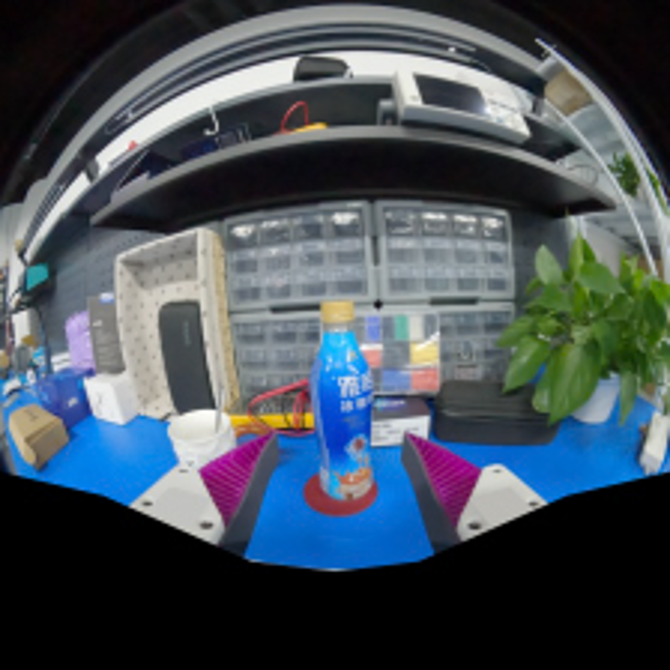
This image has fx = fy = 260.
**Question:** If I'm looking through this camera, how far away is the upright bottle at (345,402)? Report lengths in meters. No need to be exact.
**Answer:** approx. 0.22 m

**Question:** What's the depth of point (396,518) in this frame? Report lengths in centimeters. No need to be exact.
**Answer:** approx. 22 cm

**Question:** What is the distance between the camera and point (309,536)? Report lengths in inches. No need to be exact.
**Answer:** approx. 8 in

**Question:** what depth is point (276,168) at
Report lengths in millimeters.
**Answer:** approx. 385 mm

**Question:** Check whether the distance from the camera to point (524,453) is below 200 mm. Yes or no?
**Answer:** no

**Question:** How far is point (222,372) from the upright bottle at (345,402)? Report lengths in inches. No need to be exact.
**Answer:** approx. 12 in

